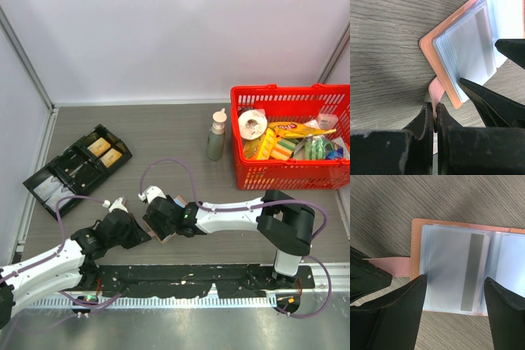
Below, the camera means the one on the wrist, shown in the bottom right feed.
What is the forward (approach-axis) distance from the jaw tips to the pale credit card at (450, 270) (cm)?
0.7
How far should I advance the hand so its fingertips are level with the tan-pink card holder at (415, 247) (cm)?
2.6
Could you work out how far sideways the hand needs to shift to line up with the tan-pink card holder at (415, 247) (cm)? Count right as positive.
-4.2
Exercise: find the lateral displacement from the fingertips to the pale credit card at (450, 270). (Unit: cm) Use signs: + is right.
-0.5
